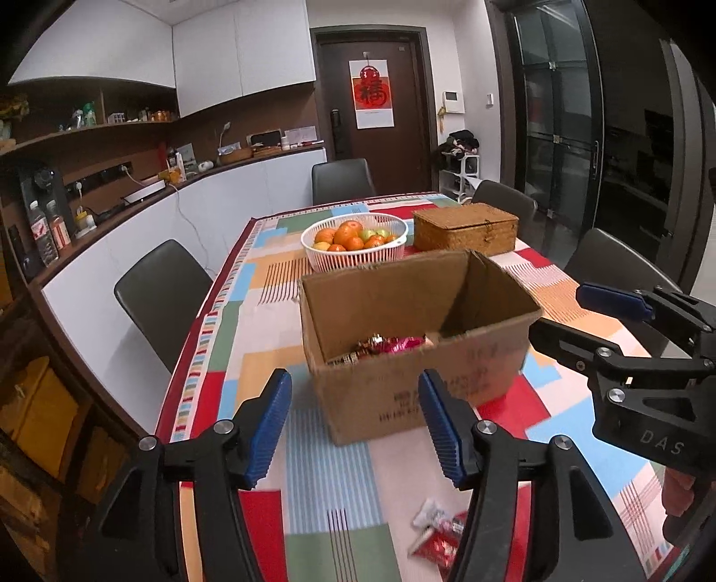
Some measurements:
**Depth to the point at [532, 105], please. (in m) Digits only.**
1.16

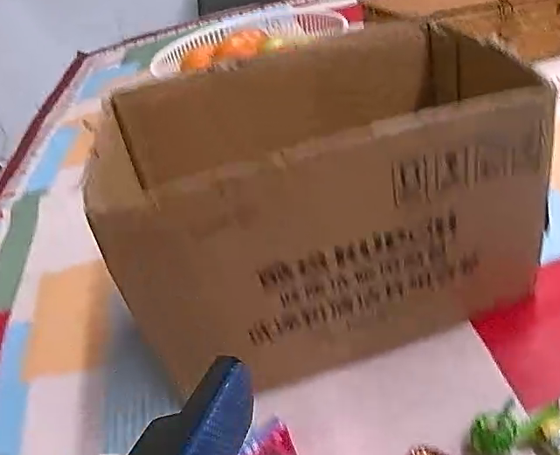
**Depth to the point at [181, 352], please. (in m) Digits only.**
0.27

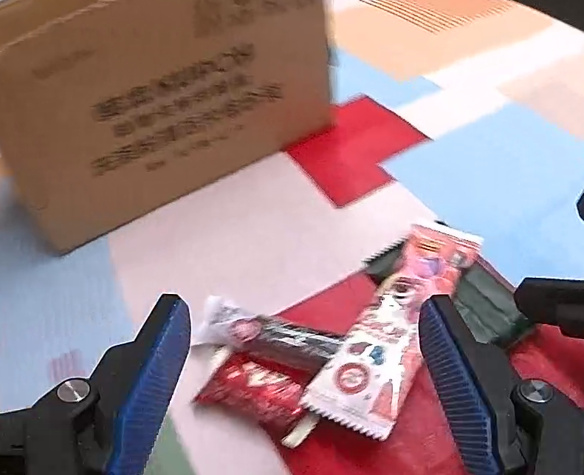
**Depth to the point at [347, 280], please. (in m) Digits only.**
0.25

